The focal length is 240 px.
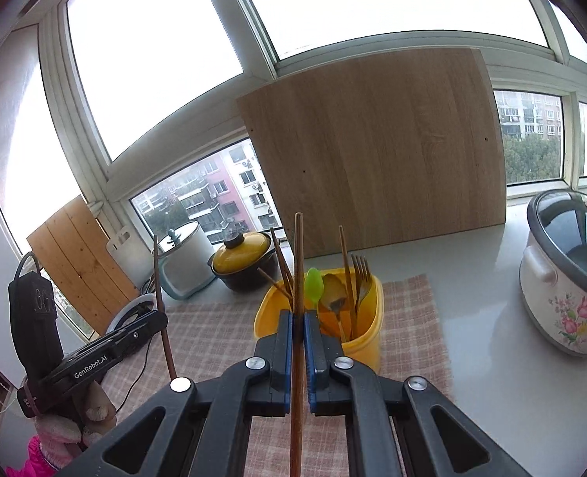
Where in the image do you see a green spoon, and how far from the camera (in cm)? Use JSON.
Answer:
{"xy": [314, 286], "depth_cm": 28.8}

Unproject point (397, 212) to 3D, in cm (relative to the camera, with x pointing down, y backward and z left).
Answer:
(-5.9, -48.6, -22.5)

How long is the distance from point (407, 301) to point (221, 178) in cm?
58.8

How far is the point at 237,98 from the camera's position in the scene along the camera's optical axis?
0.449 m

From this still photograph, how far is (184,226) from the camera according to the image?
692mm

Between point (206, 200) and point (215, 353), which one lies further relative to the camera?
point (206, 200)

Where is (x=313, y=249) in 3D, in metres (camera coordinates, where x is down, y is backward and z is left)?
(0.026, -0.578, -0.047)

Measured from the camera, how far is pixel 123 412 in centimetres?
32.7

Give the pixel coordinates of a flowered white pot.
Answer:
[566, 278]

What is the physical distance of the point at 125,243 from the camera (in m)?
0.747

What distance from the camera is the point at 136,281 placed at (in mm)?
763

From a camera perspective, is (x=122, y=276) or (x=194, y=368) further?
(x=122, y=276)

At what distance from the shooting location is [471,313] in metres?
0.297

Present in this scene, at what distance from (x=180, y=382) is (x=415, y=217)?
52.5 centimetres

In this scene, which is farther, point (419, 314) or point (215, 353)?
point (215, 353)

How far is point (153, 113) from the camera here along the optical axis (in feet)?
1.801

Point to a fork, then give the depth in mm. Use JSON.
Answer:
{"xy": [361, 274], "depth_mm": 277}

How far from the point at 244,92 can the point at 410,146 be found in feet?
1.213

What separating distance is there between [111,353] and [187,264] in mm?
493

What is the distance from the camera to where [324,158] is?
473 millimetres
